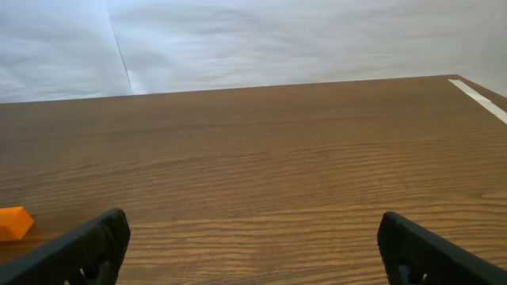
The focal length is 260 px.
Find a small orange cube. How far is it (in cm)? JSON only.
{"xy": [13, 222], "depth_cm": 28.3}
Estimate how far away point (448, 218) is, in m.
0.291
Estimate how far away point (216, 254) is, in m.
0.267
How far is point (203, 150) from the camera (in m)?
0.420
